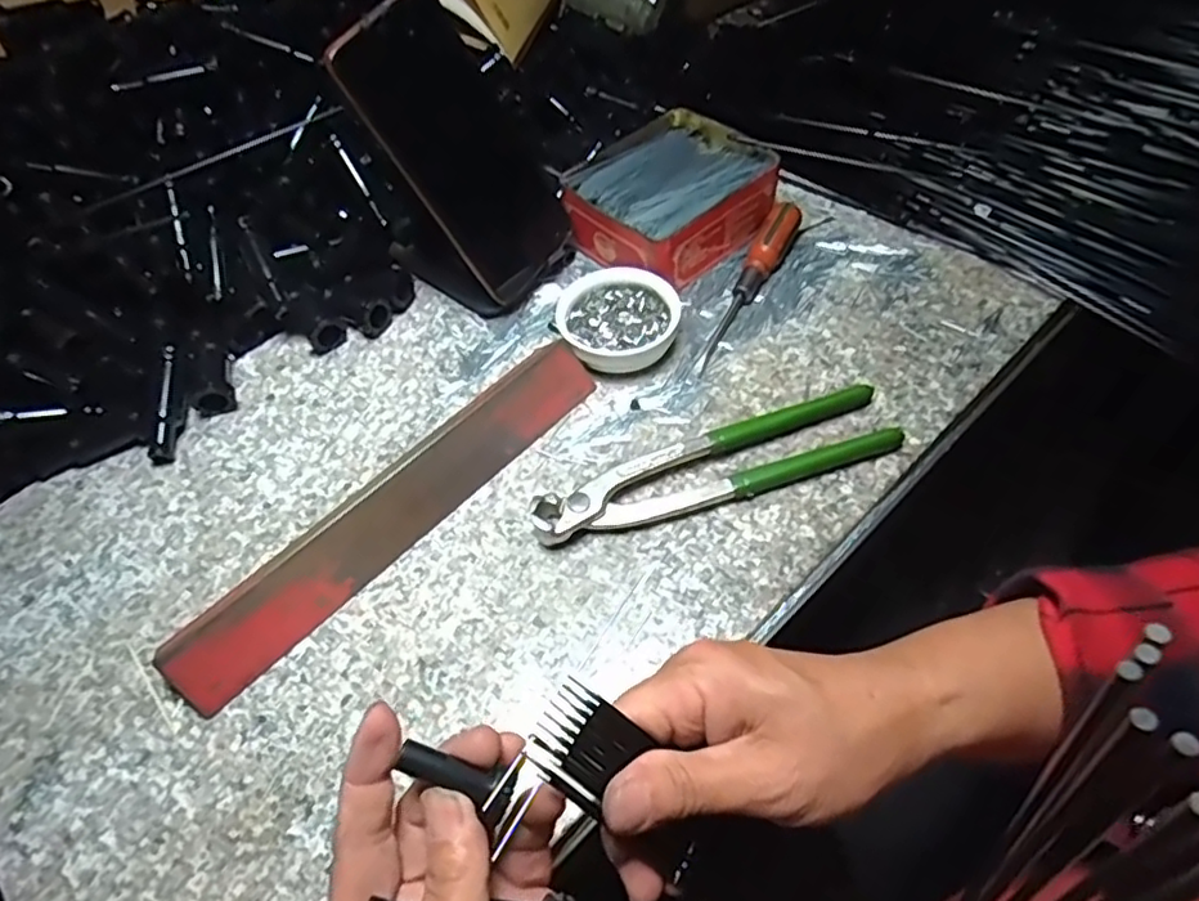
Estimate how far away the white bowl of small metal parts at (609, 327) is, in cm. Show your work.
Edges: (553, 321), (681, 320)
Physical size across the line of sight ~ 7.7 cm
Size in pixels = sqrt((681 - 553)**2 + (321 - 320)**2) = 128 px
Focal length ~ 750 px
Distance from the camera = focal length * physical size / size in pixels = 750 * 7.7 / 128 = 45.1 cm
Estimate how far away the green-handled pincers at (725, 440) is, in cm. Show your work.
Edges: (539, 539), (899, 428)
Physical size across the line of sight ~ 19.8 cm
Size in pixels = sqrt((899 - 539)**2 + (539 - 428)**2) = 377 px
Distance from the camera = focal length * physical size / size in pixels = 750 * 19.8 / 377 = 39.4 cm
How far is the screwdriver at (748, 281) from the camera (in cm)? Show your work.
Edges: (796, 204), (694, 374)
Physical size across the line of sight ~ 12.5 cm
Size in pixels = sqrt((796 - 694)**2 + (374 - 204)**2) = 198 px
Distance from the camera = focal length * physical size / size in pixels = 750 * 12.5 / 198 = 47.3 cm
